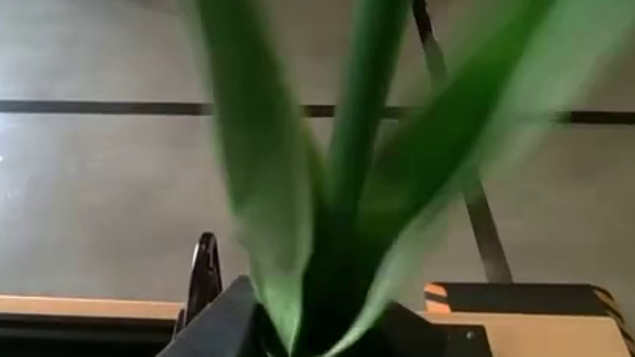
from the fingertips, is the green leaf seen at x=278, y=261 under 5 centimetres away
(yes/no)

Yes.

